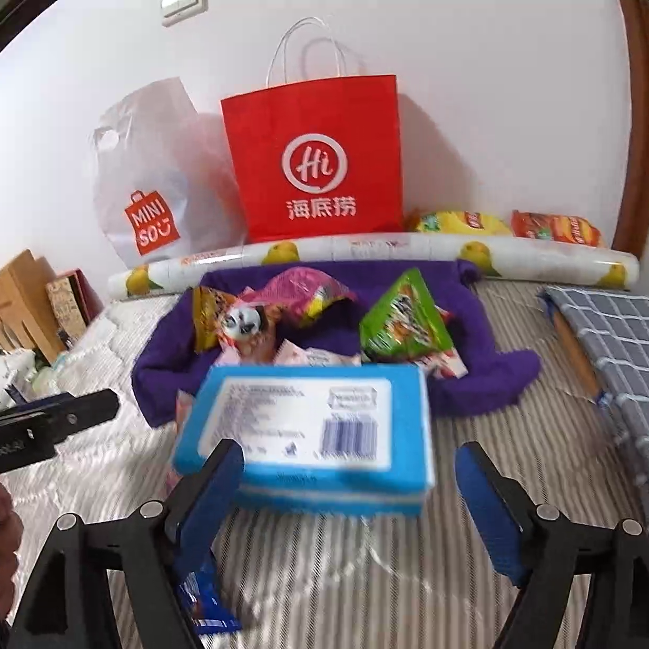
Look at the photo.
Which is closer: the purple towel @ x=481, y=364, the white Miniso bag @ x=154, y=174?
the purple towel
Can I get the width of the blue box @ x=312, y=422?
9.5 centimetres
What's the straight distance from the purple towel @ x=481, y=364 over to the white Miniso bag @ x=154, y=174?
46.8 centimetres
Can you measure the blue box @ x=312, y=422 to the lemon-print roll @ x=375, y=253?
26.7 centimetres
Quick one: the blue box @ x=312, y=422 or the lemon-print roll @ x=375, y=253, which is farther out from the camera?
the lemon-print roll
